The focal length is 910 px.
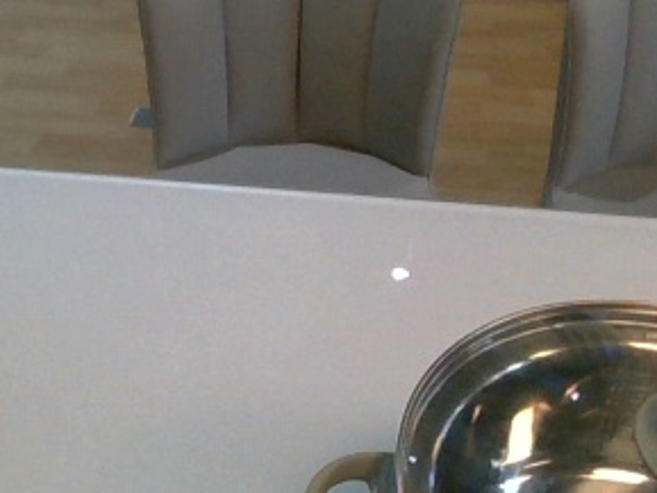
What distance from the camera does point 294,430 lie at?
0.58 meters

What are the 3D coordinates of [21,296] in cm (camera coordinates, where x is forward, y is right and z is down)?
(68.6, -23.6, 3.8)

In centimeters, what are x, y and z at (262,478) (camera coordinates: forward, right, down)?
(54.3, -4.0, 13.8)

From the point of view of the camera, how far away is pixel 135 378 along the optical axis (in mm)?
616

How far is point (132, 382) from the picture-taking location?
24.08 inches

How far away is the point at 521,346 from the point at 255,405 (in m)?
0.23

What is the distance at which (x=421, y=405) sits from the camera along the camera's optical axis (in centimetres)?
39.7

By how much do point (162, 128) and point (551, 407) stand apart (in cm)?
110.1

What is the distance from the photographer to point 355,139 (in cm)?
152.0

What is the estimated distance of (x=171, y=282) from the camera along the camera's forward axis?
712 millimetres

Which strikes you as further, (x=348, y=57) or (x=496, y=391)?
(x=348, y=57)

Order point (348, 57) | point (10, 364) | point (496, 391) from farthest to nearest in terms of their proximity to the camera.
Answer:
point (348, 57)
point (10, 364)
point (496, 391)

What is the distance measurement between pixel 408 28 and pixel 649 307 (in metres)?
0.97

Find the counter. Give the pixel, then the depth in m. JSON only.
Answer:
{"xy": [117, 385], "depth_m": 0.611}

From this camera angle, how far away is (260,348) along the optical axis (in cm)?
64.9

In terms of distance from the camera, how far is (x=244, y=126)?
1.51 meters

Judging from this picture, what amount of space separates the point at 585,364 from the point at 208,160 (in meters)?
1.12
